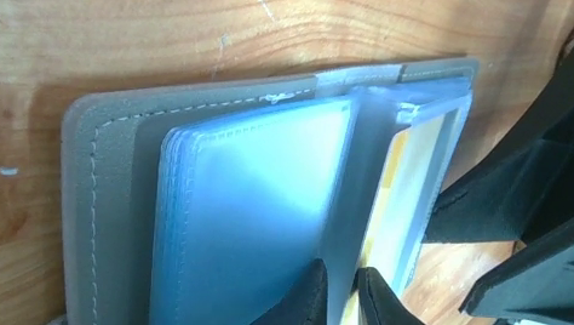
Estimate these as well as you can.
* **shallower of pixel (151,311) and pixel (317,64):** pixel (151,311)
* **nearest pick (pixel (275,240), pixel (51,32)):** pixel (51,32)
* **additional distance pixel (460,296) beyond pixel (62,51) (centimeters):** 28.3
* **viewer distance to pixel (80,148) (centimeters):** 8.4
